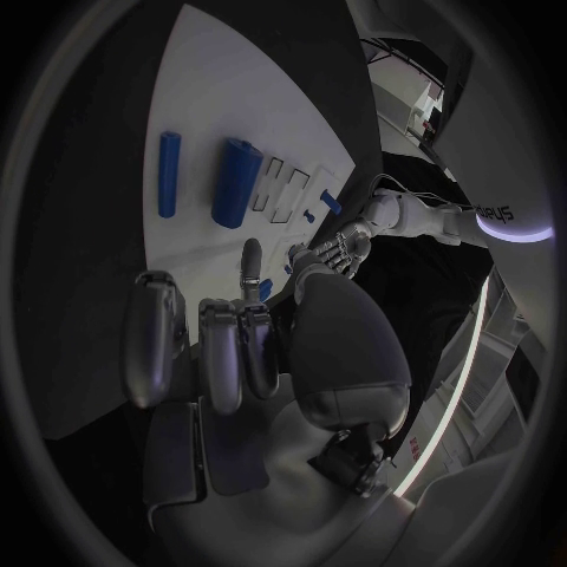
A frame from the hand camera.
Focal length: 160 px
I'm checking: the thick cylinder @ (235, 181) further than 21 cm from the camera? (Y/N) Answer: N
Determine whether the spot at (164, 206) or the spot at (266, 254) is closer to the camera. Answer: the spot at (164, 206)
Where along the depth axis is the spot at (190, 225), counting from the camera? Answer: 13.9 cm
